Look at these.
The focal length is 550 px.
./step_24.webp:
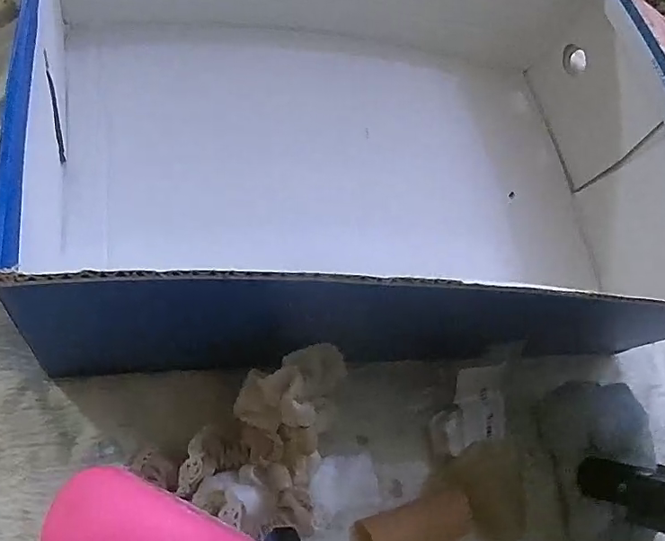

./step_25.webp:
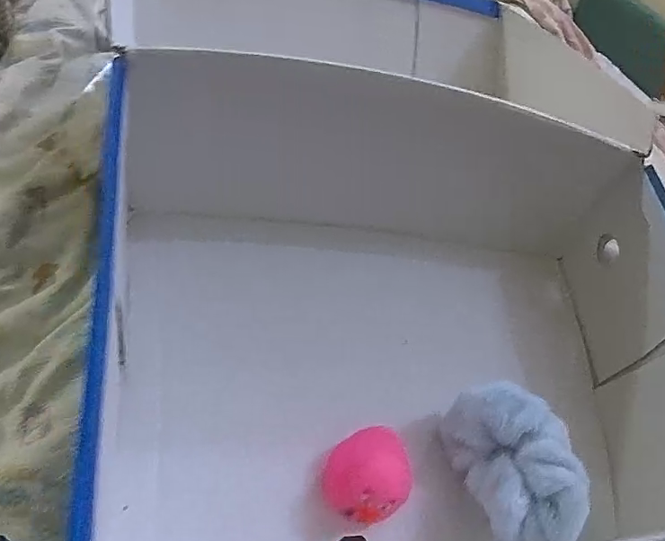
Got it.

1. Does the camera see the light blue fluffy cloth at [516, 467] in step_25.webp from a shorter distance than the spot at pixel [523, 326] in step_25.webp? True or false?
True
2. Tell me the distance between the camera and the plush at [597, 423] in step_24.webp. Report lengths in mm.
246mm
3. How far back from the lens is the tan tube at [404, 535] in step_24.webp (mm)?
210mm
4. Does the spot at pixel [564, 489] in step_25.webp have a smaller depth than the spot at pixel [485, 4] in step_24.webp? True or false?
True
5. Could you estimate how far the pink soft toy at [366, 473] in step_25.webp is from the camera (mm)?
243mm
